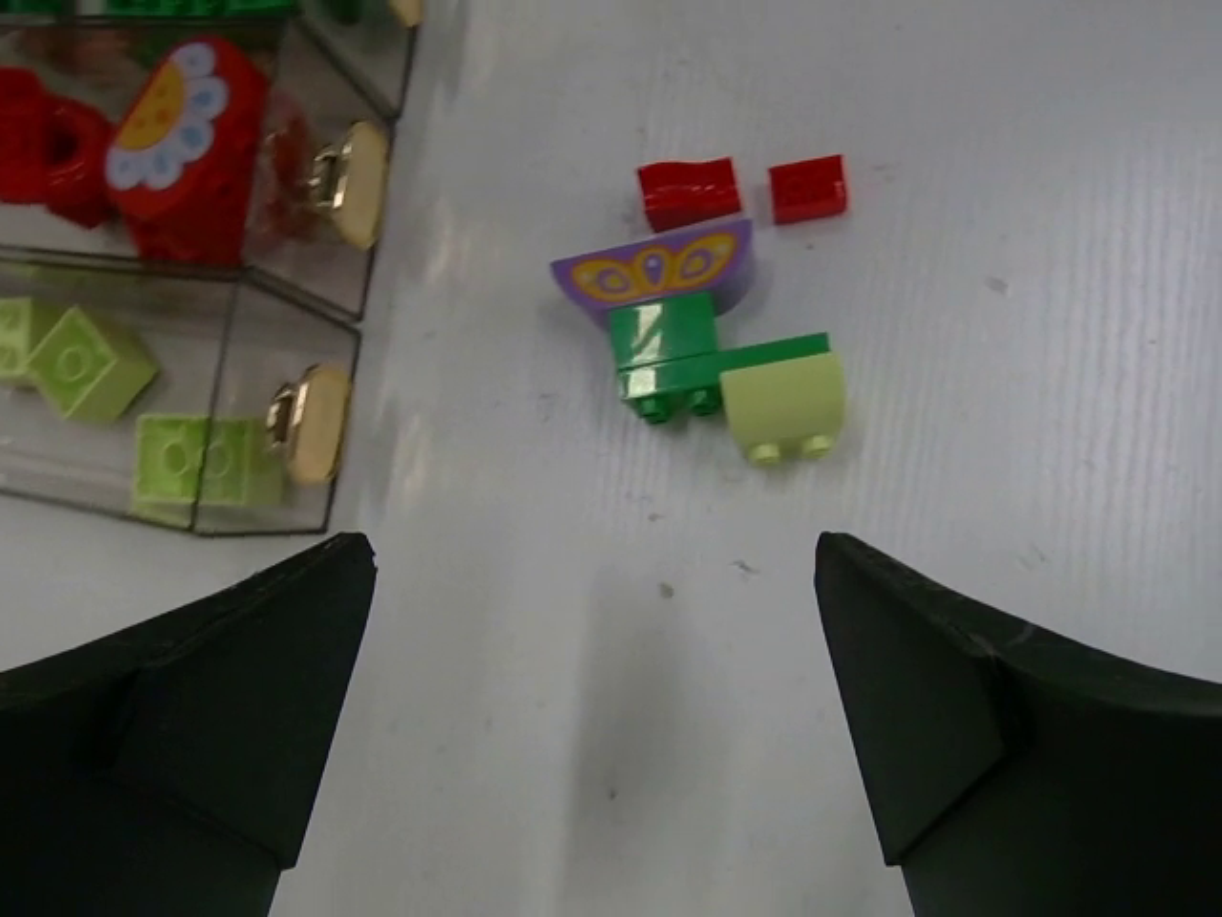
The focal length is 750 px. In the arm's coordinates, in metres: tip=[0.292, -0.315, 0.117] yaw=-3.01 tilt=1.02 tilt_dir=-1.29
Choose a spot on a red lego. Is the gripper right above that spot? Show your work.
Red lego: at (684, 191)
Spot straight below the gripper: (675, 552)
Gap right in the picture ~ 0.008 m
Gap up in the picture ~ 0.119 m
Picture right, in the arm's axes = (cos(yaw), sin(yaw)) = (cos(-3.01), sin(-3.01)) = (-0.991, -0.131)
Picture up, in the arm's axes = (-sin(yaw), cos(yaw)) = (0.131, -0.991)
Move = gap right * picture right + gap up * picture up = 0.008 * (-0.991, -0.131) + 0.119 * (0.131, -0.991) = (0.008, -0.119) m
Goal = tip + move = (0.292, -0.315) + (0.008, -0.119) = (0.300, -0.434) m
Distance to move = sqrt(0.008**2 + (-0.119)**2) = 0.119 m
Lined up (within 0.02 m)? 0.119 >= 0.02, so no
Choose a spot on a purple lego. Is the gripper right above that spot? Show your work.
Purple lego: at (707, 256)
Spot straight below the gripper: (675, 552)
Gap right in the picture ~ 0.017 m
Gap up in the picture ~ 0.089 m
Picture right, in the arm's axes = (cos(yaw), sin(yaw)) = (cos(-3.01), sin(-3.01)) = (-0.991, -0.131)
Picture up, in the arm's axes = (-sin(yaw), cos(yaw)) = (0.131, -0.991)
Move = gap right * picture right + gap up * picture up = 0.017 * (-0.991, -0.131) + 0.089 * (0.131, -0.991) = (-0.005, -0.090) m
Goal = tip + move = (0.292, -0.315) + (-0.005, -0.090) = (0.287, -0.405) m
Distance to move = sqrt((-0.005)**2 + (-0.090)**2) = 0.090 m
Lined up (within 0.02 m)? 0.090 >= 0.02, so no
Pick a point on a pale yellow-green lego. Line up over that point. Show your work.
Pale yellow-green lego: at (783, 405)
Spot straight below the gripper: (675, 552)
Gap right in the picture ~ 0.038 m
Gap up in the picture ~ 0.039 m
Picture right, in the arm's axes = (cos(yaw), sin(yaw)) = (cos(-3.01), sin(-3.01)) = (-0.991, -0.131)
Picture up, in the arm's axes = (-sin(yaw), cos(yaw)) = (0.131, -0.991)
Move = gap right * picture right + gap up * picture up = 0.038 * (-0.991, -0.131) + 0.039 * (0.131, -0.991) = (-0.033, -0.044) m
Goal = tip + move = (0.292, -0.315) + (-0.033, -0.044) = (0.259, -0.359) m
Distance to move = sqrt((-0.033)**2 + (-0.044)**2) = 0.055 m
Lined up before the move (within 0.02 m)? 0.055 >= 0.02, so no
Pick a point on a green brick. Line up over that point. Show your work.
Green brick: at (90, 367)
Spot straight below the gripper: (675, 552)
Gap right in the picture ~ -0.219 m
Gap up in the picture ~ 0.071 m
Picture right, in the arm's axes = (cos(yaw), sin(yaw)) = (cos(-3.01), sin(-3.01)) = (-0.991, -0.131)
Picture up, in the arm's axes = (-sin(yaw), cos(yaw)) = (0.131, -0.991)
Move = gap right * picture right + gap up * picture up = -0.219 * (-0.991, -0.131) + 0.071 * (0.131, -0.991) = (0.226, -0.042) m
Goal = tip + move = (0.292, -0.315) + (0.226, -0.042) = (0.518, -0.357) m
Distance to move = sqrt(0.226**2 + (-0.042)**2) = 0.230 m
Lined up before the move (within 0.02 m)? 0.230 >= 0.02, so no
